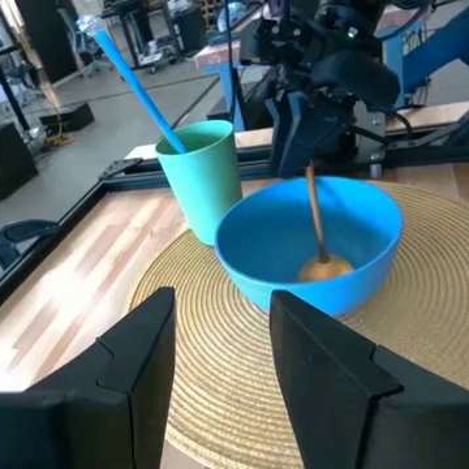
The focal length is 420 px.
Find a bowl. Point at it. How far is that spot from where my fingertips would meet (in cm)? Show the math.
Where the fingertips would meet: at (230, 312), depth ≈ 11.0 cm
Bowl: at (265, 236), depth ≈ 40.8 cm
Forward = object depth - fingertip depth = 40.8 - 11.0 = 29.8 cm
Right of the fingertips ≈ 6.1 cm
Down from the fingertips ≈ -2.1 cm
Straight-line distance = √(forward² + right² + down²) = √(29.8² + 6.1² + (-2.1)²) = 30.5 cm
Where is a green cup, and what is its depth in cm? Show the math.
Position in the image: (202, 170)
Edges: (175, 195), (237, 168)
Size in pixels = √((237 - 175)² + (195 - 168)²) = 68 px
Real size ≈ 7.1 cm
Depth = focal length · real size / size in pixels = 420 · 7.1 / 68 = 43.9 cm
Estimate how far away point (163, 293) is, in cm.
10.2
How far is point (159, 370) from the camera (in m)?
0.077
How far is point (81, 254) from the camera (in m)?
0.568
